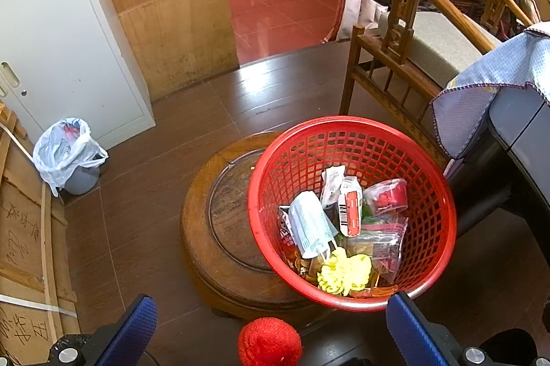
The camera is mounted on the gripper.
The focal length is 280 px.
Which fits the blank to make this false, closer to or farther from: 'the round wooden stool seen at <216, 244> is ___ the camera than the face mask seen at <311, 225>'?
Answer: closer to
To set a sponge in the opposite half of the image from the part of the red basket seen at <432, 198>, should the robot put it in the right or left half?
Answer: left
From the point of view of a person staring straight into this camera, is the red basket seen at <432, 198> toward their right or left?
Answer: left
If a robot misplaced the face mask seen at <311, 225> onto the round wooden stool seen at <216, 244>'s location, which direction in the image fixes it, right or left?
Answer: right
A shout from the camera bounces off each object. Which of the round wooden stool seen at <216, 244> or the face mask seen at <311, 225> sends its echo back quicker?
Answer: the face mask
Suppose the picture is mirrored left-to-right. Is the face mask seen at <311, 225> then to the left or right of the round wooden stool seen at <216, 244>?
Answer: left
